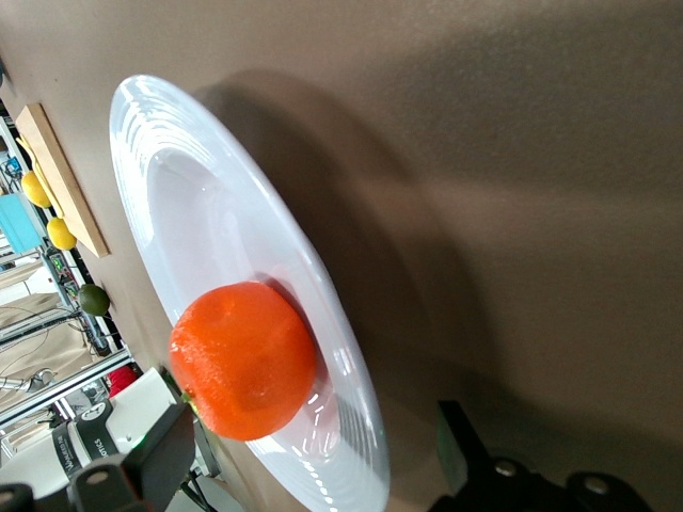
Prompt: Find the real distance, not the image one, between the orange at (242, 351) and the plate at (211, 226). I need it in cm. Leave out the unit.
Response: 8.1

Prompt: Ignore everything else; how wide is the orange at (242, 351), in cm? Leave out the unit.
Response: 6.0

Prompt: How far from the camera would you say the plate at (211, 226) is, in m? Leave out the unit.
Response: 0.222

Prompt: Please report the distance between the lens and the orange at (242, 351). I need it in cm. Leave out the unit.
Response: 17.2

